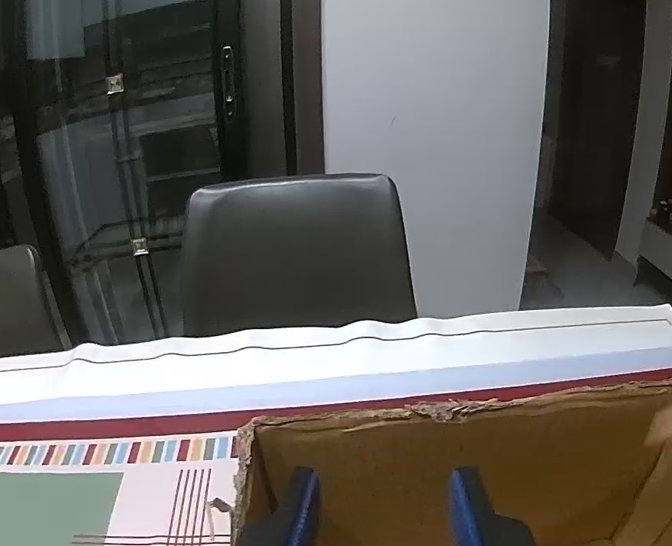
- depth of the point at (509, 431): 19.3 cm
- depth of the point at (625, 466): 21.1 cm
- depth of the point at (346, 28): 105.3 cm
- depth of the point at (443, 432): 19.1 cm
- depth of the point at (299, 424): 18.8 cm
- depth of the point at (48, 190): 128.2 cm
